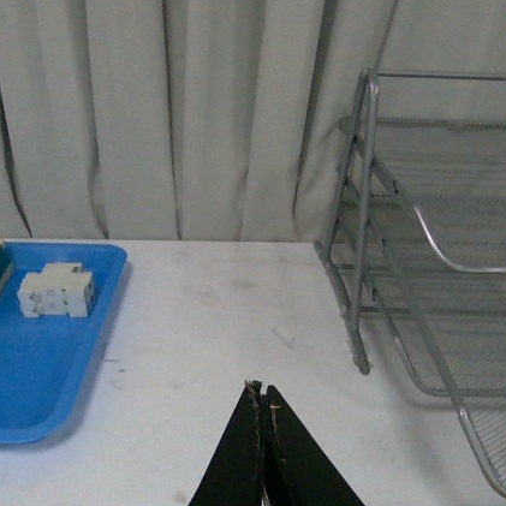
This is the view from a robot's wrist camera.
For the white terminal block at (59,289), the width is 8.2 centimetres.
